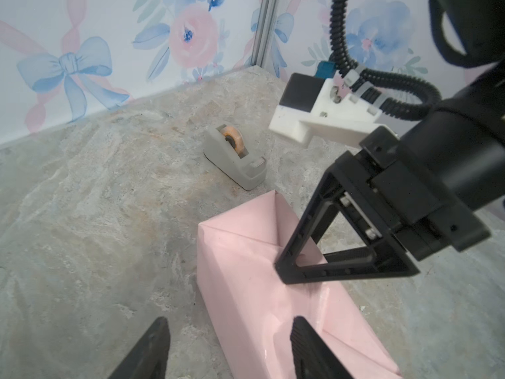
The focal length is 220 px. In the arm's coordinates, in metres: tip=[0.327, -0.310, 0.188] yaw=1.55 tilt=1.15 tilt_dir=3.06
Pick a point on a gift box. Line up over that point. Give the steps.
Gift box: pixel (254, 306)
Spot straight below the gripper: (211, 363)
Gap right in the image ≈ 0.021 m
Gap up in the image ≈ 0.020 m
Image right, in the arm's axes = (cos(yaw), sin(yaw)) = (cos(1.55), sin(1.55)) = (0.021, 1.000)
Image up, in the arm's axes = (-sin(yaw), cos(yaw)) = (-1.000, 0.021)
Move = gap right · image right + gap up · image up = 0.021 · (0.021, 1.000) + 0.020 · (-1.000, 0.021) = (-0.020, 0.021) m
Target = tip + move = (0.327, -0.310) + (-0.020, 0.021) = (0.307, -0.289) m
Length of the move = √((-0.020)² + 0.021²) = 0.029 m
Lined up before the move (within 0.02 m)? 0.029 ≥ 0.02, so no
